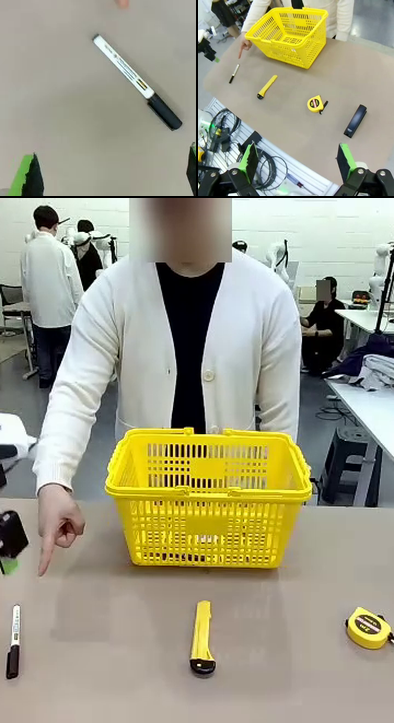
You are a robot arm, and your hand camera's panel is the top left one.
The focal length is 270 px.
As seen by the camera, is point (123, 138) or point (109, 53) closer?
point (109, 53)

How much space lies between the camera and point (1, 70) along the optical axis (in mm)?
316

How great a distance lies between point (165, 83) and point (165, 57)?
2.9 cm

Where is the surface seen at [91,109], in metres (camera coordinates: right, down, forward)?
(-0.007, 0.013, 0.315)

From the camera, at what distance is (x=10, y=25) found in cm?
29.9

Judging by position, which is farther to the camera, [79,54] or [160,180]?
[160,180]

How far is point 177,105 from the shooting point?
0.988 feet

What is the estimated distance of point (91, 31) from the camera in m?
0.290

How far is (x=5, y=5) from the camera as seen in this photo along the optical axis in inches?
11.54

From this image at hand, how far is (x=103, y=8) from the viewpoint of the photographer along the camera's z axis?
0.281m

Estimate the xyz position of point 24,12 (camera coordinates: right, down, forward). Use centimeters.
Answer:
(-8.3, -9.5, 29.3)

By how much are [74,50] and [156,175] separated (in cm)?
18.3

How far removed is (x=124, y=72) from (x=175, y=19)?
3.12 inches

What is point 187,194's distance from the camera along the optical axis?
33.5cm

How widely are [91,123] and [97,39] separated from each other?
9.7 centimetres

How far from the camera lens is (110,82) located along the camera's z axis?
0.995 feet

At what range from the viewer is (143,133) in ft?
1.037

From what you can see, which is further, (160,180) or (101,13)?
(160,180)

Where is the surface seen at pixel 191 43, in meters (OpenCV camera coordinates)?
(0.100, -0.058, 0.280)

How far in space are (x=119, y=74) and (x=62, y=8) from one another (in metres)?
0.096

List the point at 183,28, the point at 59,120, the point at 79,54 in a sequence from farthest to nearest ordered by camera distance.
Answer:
the point at 59,120
the point at 79,54
the point at 183,28

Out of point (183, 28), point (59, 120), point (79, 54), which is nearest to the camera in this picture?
point (183, 28)

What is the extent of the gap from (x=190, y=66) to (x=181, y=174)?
5.36 inches
